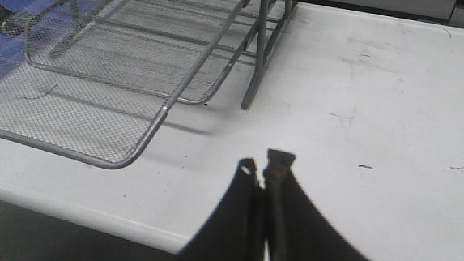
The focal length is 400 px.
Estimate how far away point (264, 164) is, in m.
0.106
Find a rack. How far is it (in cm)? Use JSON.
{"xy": [123, 42], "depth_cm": 57.1}
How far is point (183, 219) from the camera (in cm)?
36.8
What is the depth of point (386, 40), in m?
0.623
